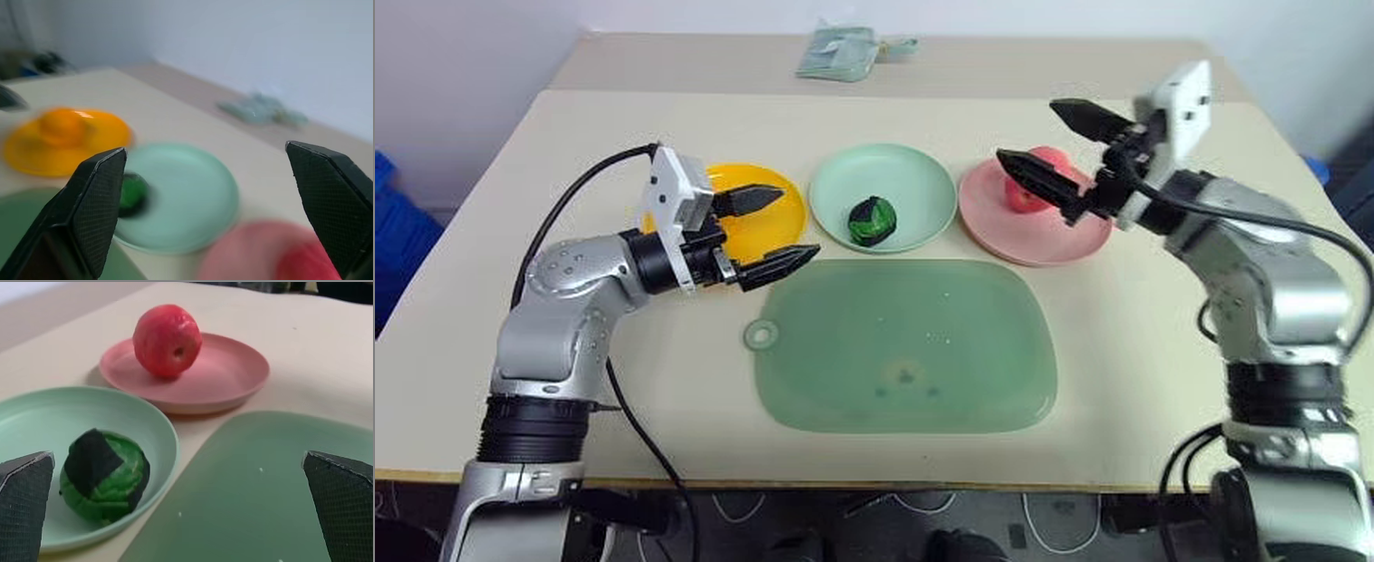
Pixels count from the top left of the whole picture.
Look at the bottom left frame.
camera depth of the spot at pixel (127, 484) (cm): 22.3
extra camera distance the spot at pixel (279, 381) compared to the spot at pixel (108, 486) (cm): 21.6
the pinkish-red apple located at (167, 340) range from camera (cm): 37.5
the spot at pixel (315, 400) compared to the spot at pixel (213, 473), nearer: spot at pixel (213, 473)
